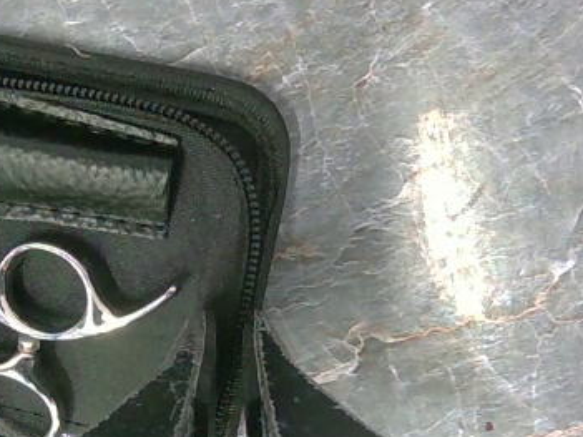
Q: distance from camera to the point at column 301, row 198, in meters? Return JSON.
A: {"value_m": 0.148}
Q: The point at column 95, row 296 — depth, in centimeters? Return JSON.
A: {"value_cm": 14.5}
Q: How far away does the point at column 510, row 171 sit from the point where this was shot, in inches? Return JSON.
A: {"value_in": 5.6}
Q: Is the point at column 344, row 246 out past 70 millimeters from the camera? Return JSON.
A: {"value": true}
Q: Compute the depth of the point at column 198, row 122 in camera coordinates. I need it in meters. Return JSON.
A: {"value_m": 0.135}
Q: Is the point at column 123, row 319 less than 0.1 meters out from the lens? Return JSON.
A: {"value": false}
